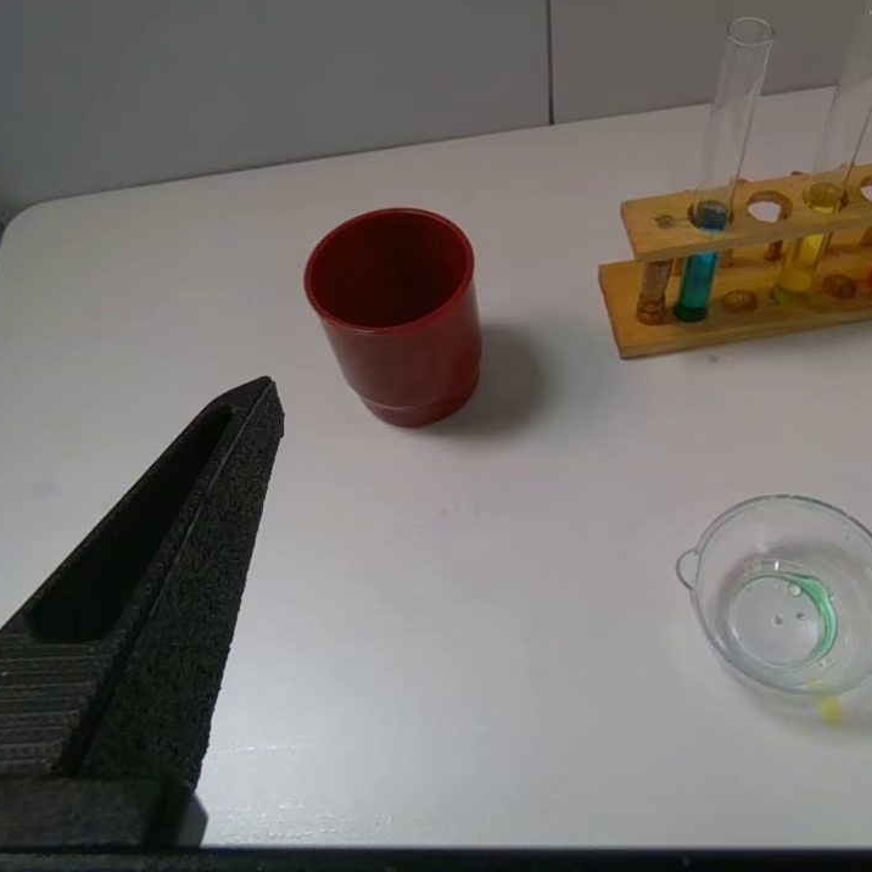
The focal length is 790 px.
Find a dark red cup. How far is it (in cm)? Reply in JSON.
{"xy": [391, 267], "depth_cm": 42.3}
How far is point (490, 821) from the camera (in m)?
0.33
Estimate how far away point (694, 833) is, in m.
0.32
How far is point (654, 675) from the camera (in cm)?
35.3
